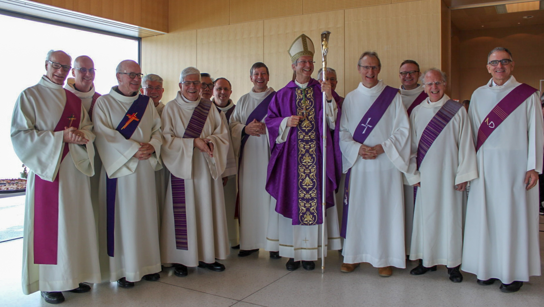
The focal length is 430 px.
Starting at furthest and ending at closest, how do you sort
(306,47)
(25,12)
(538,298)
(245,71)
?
(245,71), (25,12), (306,47), (538,298)

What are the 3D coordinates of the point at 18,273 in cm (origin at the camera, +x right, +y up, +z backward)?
(-238, -112, -407)

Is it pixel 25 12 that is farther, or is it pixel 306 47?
pixel 25 12

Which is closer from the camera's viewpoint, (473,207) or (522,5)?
(473,207)

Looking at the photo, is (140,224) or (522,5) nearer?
(140,224)

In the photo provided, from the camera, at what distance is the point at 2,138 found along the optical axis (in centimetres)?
584

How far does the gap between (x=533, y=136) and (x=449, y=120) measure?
0.61m

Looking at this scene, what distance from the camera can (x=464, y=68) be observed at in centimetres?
853

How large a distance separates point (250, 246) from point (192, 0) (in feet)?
15.7

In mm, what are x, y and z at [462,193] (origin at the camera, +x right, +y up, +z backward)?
(1618, -339, -3701)

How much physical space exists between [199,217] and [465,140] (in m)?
2.37

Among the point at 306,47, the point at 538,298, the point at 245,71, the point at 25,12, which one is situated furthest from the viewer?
the point at 245,71

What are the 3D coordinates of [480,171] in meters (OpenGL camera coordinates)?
(1.68, -0.15, -3.50)

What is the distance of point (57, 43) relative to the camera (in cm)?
647

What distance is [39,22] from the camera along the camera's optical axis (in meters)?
6.26

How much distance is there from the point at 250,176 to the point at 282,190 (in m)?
0.52

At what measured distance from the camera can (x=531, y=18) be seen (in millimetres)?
7246

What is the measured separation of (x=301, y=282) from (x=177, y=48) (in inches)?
208

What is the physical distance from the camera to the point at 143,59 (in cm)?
789

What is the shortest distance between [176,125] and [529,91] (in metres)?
2.93

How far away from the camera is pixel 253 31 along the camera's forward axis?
6875 millimetres

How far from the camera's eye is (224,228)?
4012 mm

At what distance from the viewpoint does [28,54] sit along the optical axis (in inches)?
238
